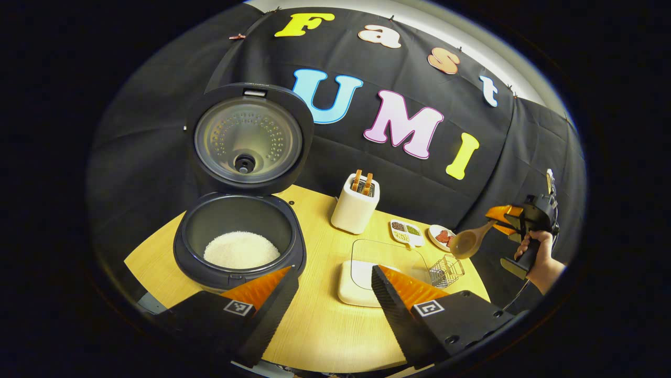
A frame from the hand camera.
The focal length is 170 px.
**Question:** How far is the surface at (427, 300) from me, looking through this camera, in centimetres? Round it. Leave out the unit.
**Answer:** 7

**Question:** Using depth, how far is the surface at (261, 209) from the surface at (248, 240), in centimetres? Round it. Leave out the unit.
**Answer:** 9

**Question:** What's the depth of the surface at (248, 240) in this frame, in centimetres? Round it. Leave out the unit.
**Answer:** 33

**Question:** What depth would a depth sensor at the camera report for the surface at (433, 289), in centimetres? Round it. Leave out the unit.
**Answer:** 8

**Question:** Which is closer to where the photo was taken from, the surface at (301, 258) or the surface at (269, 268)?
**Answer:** surface at (269, 268)

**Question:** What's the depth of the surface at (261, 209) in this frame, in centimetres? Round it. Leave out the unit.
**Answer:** 34

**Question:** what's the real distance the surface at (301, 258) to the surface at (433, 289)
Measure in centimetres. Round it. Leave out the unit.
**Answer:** 20

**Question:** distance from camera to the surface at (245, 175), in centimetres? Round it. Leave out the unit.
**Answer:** 31

